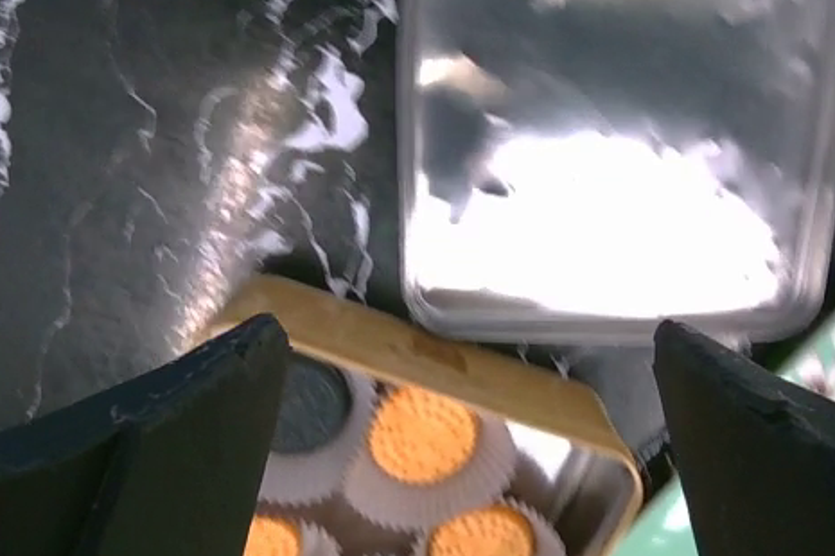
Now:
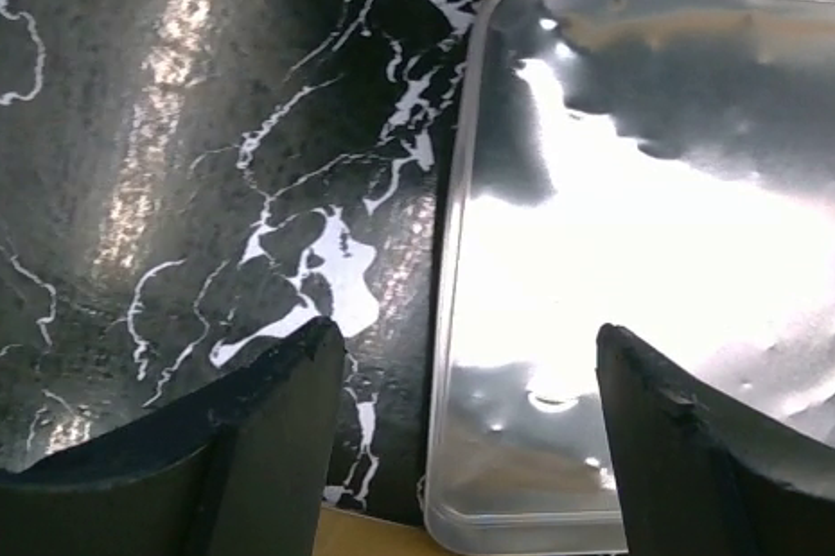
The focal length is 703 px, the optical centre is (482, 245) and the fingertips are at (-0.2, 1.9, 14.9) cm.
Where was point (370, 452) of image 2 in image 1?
[366, 252]
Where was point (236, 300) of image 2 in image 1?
[269, 119]
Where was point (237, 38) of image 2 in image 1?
out of view
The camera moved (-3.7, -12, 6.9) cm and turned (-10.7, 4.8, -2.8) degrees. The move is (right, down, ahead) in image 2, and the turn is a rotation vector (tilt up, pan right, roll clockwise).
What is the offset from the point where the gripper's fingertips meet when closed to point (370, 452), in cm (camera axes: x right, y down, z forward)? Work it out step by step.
Match in image 1: (366, 252)
Lens distortion: small
Without the rotation = (366, 252) rotated by (10.7, -4.8, 2.8) degrees = (305, 111)
Parallax in y = 111 − 452 = -341 px
Pixels from centre = 111 − 245 = -134 px
Depth = (focal length × move down − pixels from centre × move ahead) / parallax = (703 × (-12) − (-134) × 6.9) / (-341) = (-8436 − (-924.6)) / (-341) = -7511.4 / (-341) = 22.0 cm
Right of the camera = (x − centre x) × depth / focal length = (370 − 482) × 22.0 / 703 = -3.5 cm
Down from the camera = (y − centre y) × depth / focal length = (452 − 245) × 22.0 / 703 = 6.5 cm
From the fingertips = (right, down, depth) − fingertips = (-3.5, 6.5, 22.0) − (-0.2, 1.9, 14.9) = (-3.3, 4.6, 7.1) cm
Between the fingers? no
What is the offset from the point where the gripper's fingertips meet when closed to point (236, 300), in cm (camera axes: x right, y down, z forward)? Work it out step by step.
Match in image 1: (269, 119)
Lens distortion: small
Without the rotation = (269, 119) rotated by (10.7, -4.8, 2.8) degrees = (199, -42)
Parallax in y = -42 − 300 = -342 px
Pixels from centre = -42 − 245 = -287 px
Depth = (focal length × move down − pixels from centre × move ahead) / parallax = (703 × (-12) − (-287) × 6.9) / (-342) = (-8436 − (-1980.3)) / (-342) = -6455.7 / (-342) = 18.9 cm
Right of the camera = (x − centre x) × depth / focal length = (236 − 482) × 18.9 / 703 = -6.6 cm
Down from the camera = (y − centre y) × depth / focal length = (300 − 245) × 18.9 / 703 = 1.5 cm
From the fingertips = (right, down, depth) − fingertips = (-6.6, 1.5, 18.9) − (-0.2, 1.9, 14.9) = (-6.4, -0.4, 4.0) cm
Between the fingers? no
